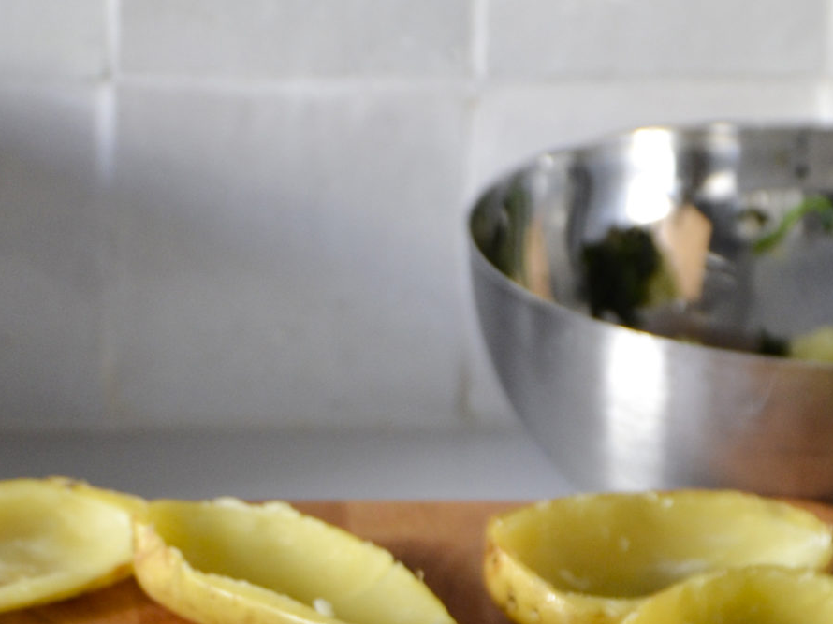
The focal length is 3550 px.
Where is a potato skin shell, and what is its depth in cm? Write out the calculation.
Position in the image: (605, 608)
Edge pixels: (488, 589), (821, 517)
Apparent size = √((821 - 488)² + (589 - 517)²) = 341 px
Real size ≈ 9.3 cm
Distance from the camera = focal length · real size / apparent size = 3550 · 9.3 / 341 = 96.8 cm
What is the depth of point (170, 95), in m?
1.171
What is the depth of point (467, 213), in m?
1.182
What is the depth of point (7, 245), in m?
1.188
